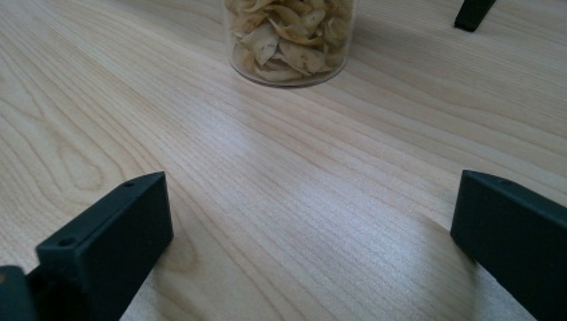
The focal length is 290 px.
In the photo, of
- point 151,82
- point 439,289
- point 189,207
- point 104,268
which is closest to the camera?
point 104,268

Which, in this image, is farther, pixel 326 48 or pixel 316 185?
pixel 326 48

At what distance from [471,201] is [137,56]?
0.206 meters

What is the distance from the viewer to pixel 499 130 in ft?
0.505

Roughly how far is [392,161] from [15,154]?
0.619 feet

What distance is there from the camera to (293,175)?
0.137 m

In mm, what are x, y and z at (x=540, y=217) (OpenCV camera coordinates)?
(58, 13, 65)

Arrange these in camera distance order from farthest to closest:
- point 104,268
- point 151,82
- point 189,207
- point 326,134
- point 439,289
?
point 151,82
point 326,134
point 189,207
point 439,289
point 104,268

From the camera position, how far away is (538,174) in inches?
5.38

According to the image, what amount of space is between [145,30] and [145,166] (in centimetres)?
12.9

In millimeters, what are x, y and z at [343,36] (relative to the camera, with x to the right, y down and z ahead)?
(34, -70, 165)

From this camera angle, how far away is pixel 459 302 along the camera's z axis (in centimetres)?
10.4

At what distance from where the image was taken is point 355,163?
5.56 inches

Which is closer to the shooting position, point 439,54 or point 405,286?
point 405,286

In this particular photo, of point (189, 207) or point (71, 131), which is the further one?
point (71, 131)

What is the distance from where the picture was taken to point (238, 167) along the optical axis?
0.140 metres

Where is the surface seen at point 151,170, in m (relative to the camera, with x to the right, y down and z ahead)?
(-0.063, 0.005, 0.139)

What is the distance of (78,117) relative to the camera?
0.528 feet

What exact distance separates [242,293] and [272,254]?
18 millimetres

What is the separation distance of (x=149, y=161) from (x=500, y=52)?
0.234 m

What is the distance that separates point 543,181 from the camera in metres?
0.135

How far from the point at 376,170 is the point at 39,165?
164 mm

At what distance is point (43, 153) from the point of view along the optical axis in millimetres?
146
